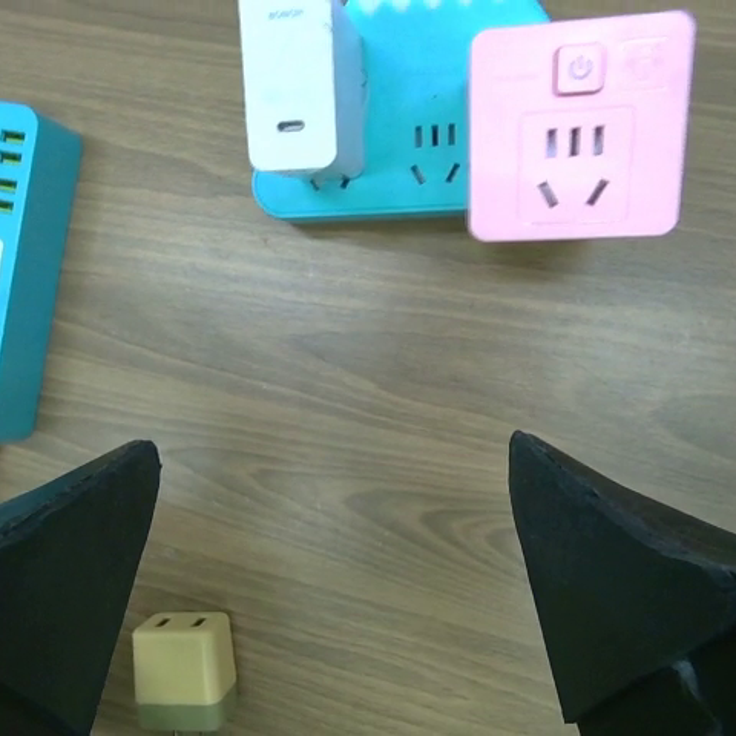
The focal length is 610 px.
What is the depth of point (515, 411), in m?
0.265
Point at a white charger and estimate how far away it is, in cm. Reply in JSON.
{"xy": [299, 45], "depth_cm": 18.3}
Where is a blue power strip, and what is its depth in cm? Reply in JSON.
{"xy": [9, 161], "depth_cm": 27.3}
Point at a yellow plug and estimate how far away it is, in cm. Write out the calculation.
Position in the image: (181, 650)
Opposite edges: (134, 671), (235, 671)
Size in the image = 235 - 134 = 101 px
Real size ~ 4.5 cm
Distance = focal length * real size / size in the image = 610 * 4.5 / 101 = 27.2 cm
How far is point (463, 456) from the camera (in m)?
0.269
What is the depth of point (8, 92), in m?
0.303
